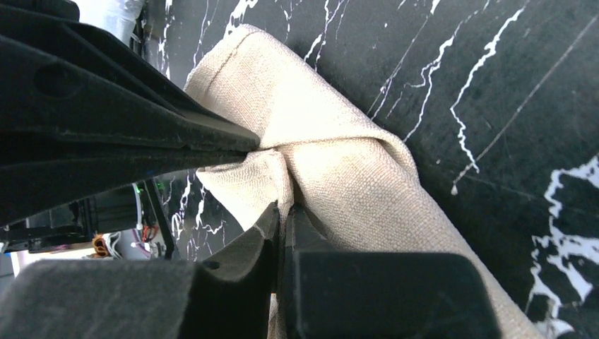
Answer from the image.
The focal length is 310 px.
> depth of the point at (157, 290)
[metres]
0.03 metres
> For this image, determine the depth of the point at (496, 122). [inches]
3 inches
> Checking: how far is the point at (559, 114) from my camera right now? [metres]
0.07 metres
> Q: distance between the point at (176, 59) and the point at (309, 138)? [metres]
0.22 metres
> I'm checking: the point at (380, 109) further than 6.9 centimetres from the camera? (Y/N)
Y
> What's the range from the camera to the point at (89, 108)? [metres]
0.08 metres
